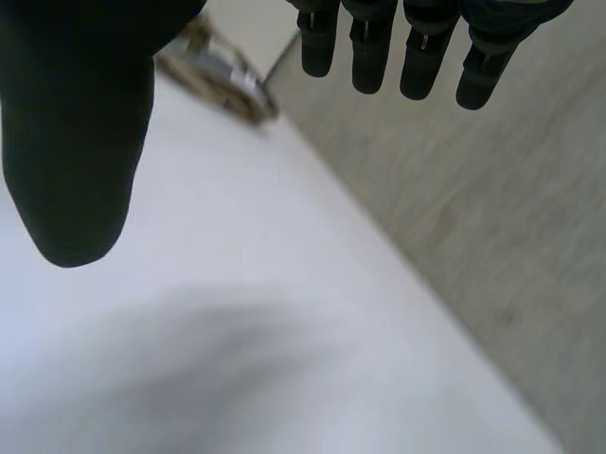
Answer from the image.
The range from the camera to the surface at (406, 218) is 70 cm.
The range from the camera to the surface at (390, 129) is 75 cm.
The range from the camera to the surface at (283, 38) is 92 cm.
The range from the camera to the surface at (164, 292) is 25 cm.
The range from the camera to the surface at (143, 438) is 18 cm.
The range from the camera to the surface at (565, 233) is 55 cm.
